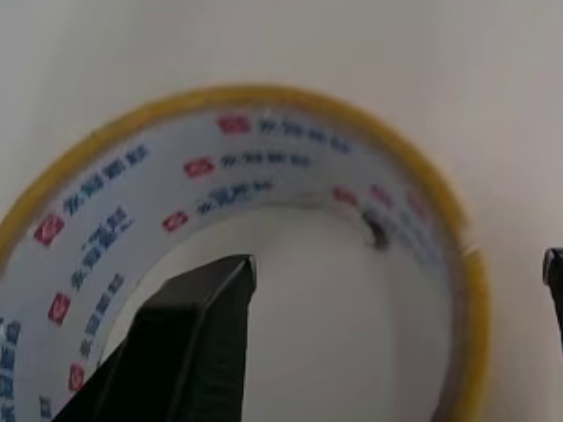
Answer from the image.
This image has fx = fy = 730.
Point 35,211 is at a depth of 12.3 cm.
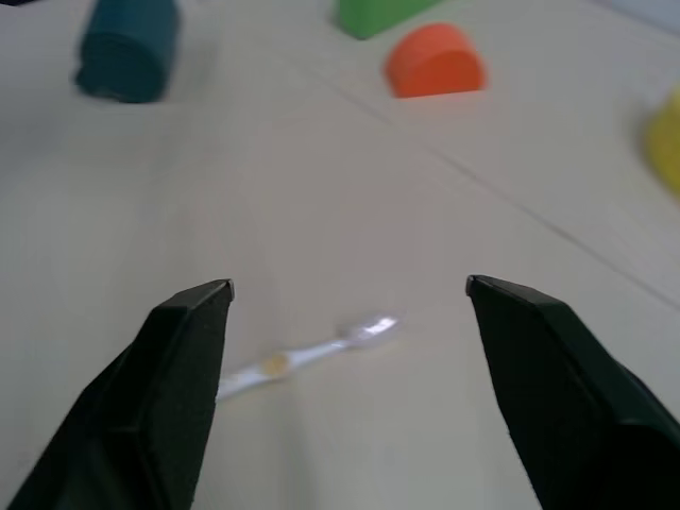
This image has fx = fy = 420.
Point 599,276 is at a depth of 30.7 cm.
